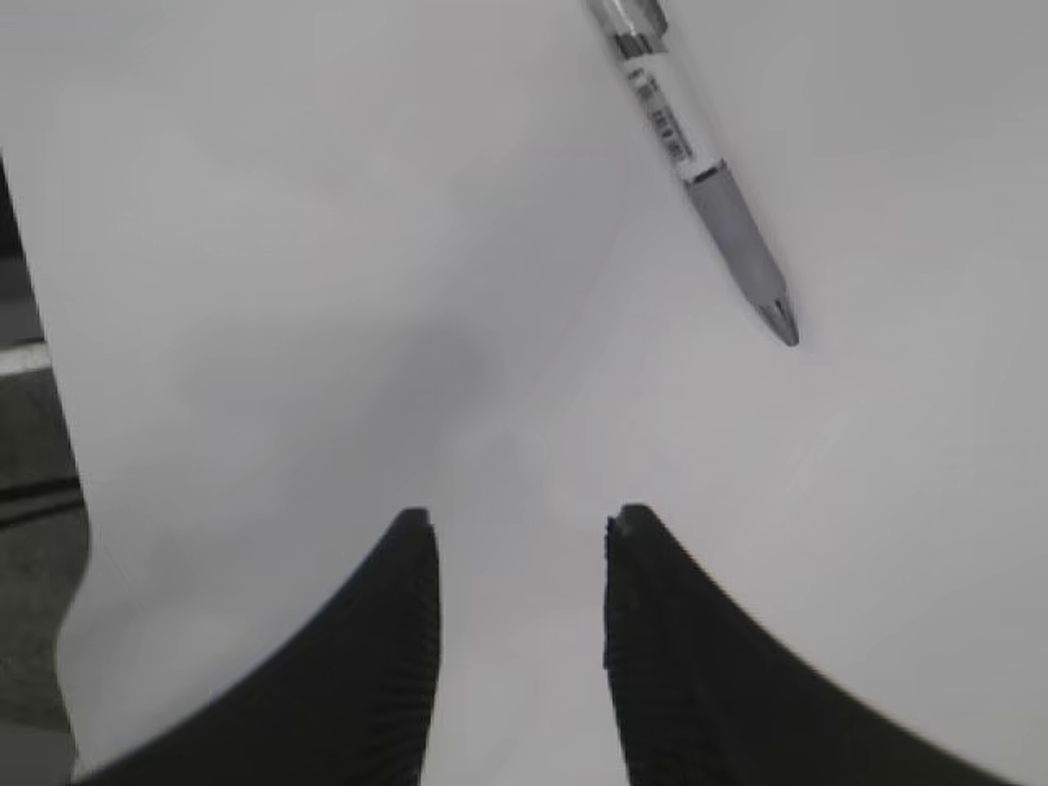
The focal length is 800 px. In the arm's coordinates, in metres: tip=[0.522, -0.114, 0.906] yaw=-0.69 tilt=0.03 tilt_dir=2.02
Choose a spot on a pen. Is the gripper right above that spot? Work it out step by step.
Pen: pixel (634, 41)
Where the gripper would land: (523, 285)
Gap right in the picture ≈ 0.028 m
Gap up in the picture ≈ 0.065 m
Picture right, in the arm's axes = (cos(yaw), sin(yaw)) = (cos(-0.69), sin(-0.69)) = (0.771, -0.637)
Picture up, in the arm's axes = (-sin(yaw), cos(yaw)) = (0.637, 0.771)
Move = gap right · picture right + gap up · picture up = 0.028 · (0.771, -0.637) + 0.065 · (0.637, 0.771) = (0.063, 0.032) m
Target = tip + move = (0.522, -0.114) + (0.063, 0.032) = (0.585, -0.082) m
Distance to move = √(0.063² + 0.032²) = 0.071 m
Lined up (within 0.02 m)? 0.071 ≥ 0.02, so no
